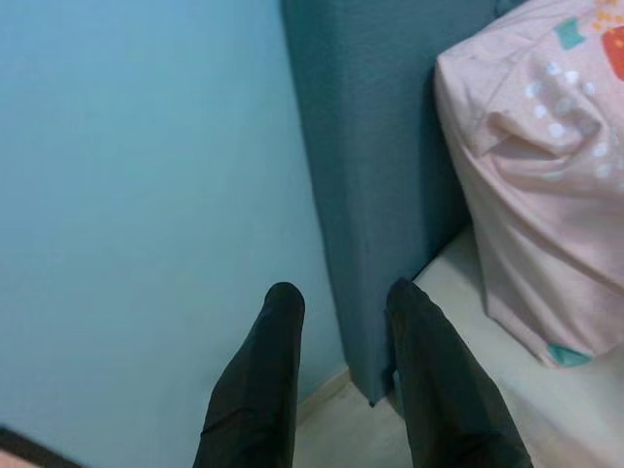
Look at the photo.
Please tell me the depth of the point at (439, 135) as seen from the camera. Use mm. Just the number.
450

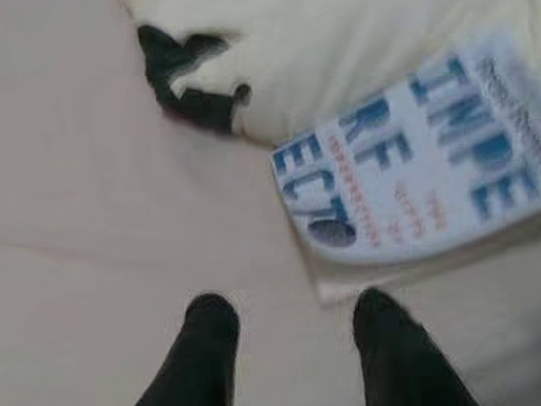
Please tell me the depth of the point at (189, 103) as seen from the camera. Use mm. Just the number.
485

